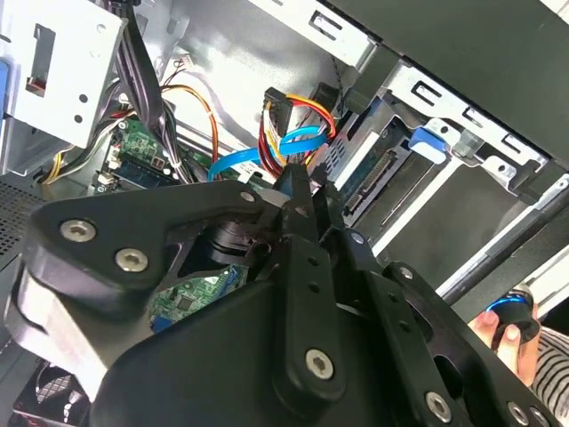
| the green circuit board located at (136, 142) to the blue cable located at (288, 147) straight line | 0.167 metres. |
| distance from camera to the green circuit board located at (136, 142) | 0.313 metres. |
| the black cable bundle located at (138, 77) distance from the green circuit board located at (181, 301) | 0.298 metres. |
